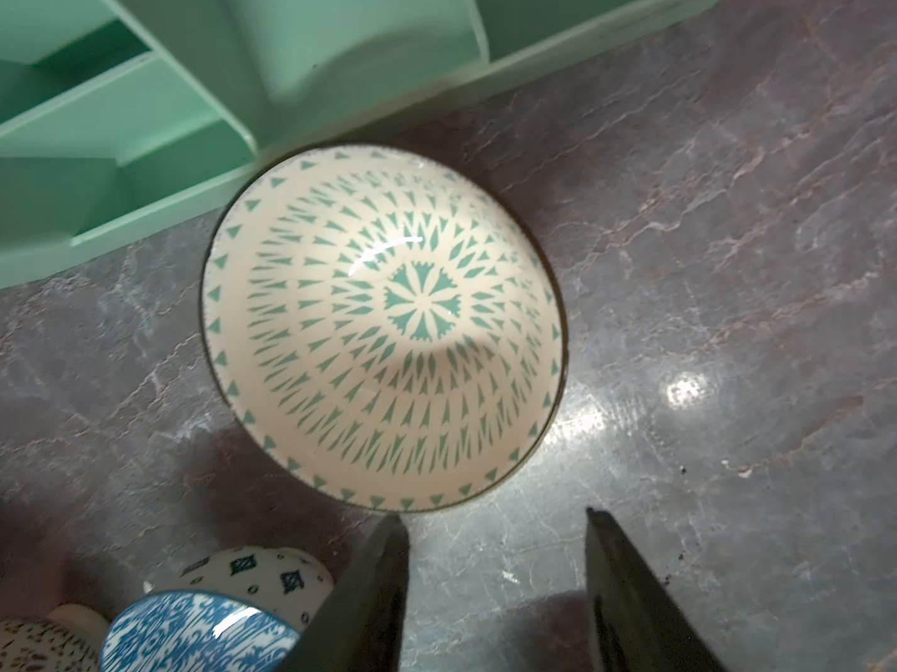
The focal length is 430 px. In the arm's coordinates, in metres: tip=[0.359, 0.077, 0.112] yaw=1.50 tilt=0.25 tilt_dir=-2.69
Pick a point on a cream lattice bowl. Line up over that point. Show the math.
Cream lattice bowl: at (382, 309)
Where the gripper would land: (513, 413)
Gap right in the picture ≈ -0.061 m
Gap up in the picture ≈ 0.023 m
Picture right, in the arm's axes = (cos(yaw), sin(yaw)) = (cos(1.50), sin(1.50)) = (0.071, 0.997)
Picture up, in the arm's axes = (-sin(yaw), cos(yaw)) = (-0.997, 0.071)
Move = gap right · picture right + gap up · picture up = -0.061 · (0.071, 0.997) + 0.023 · (-0.997, 0.071) = (-0.027, -0.059) m
Target = tip + move = (0.359, 0.077) + (-0.027, -0.059) = (0.332, 0.018) m
Length of the move = √((-0.027)² + (-0.059)²) = 0.065 m
Already lined up (within 0.02 m)? 0.065 ≥ 0.02, so no
